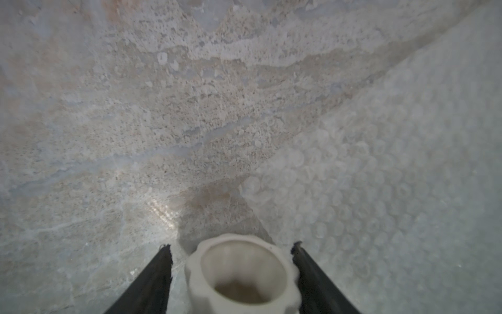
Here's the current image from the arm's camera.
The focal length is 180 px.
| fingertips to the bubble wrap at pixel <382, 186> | 101mm. |
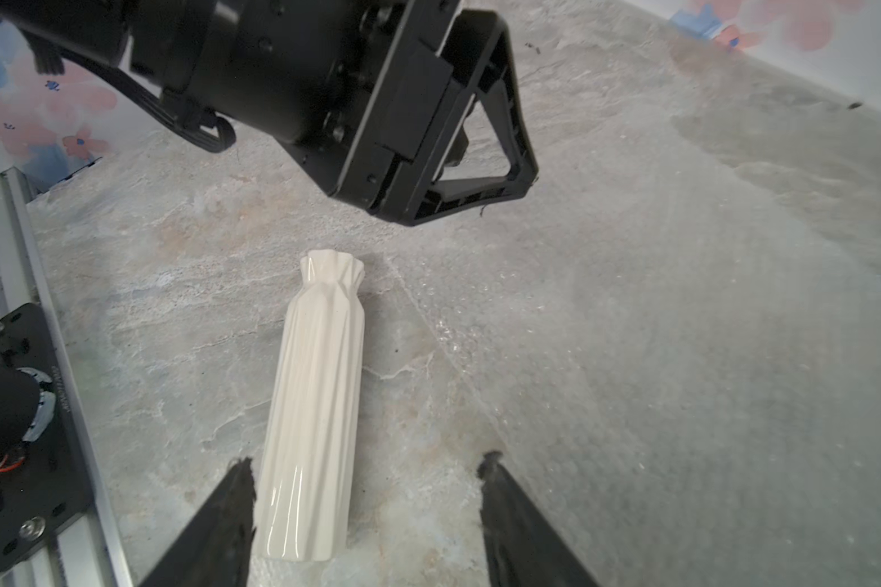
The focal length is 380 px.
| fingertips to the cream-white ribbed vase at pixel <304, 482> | 162mm. |
